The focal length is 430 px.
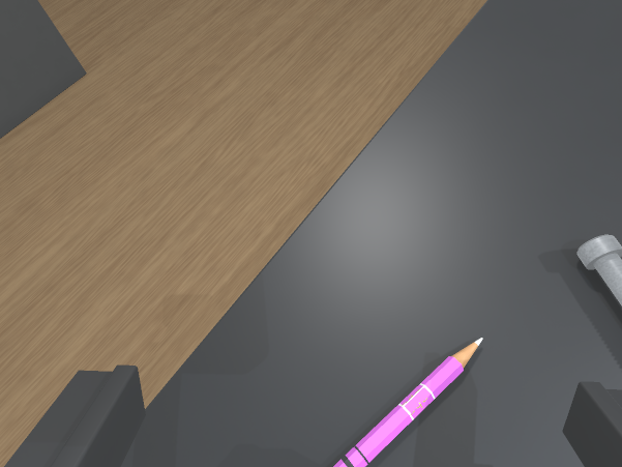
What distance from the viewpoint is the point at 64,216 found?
1.33 metres

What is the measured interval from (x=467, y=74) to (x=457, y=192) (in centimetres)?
9.3

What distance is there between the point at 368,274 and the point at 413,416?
6.5 centimetres

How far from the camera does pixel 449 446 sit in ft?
0.52

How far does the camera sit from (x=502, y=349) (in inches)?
6.88

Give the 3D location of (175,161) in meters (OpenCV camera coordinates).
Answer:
(-0.439, -0.235, 1.399)

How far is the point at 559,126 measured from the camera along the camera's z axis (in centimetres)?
23.4

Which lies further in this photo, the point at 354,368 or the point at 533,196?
the point at 533,196

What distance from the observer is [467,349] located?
6.74 inches

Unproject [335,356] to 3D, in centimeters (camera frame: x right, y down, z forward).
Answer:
(1.1, 5.2, 18.2)

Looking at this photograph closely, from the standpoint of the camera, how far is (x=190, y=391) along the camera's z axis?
0.18 m

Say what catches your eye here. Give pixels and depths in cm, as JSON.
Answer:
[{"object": "bolt", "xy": [614, 272], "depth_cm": 17.4}, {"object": "pencil", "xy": [397, 418], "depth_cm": 16.0}]

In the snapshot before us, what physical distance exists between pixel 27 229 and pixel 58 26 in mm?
1187

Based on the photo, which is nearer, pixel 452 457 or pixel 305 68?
pixel 452 457

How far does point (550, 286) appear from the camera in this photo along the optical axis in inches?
7.33

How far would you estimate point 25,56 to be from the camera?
1.54 meters

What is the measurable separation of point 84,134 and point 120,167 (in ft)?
0.84

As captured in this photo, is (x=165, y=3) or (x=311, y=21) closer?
(x=311, y=21)
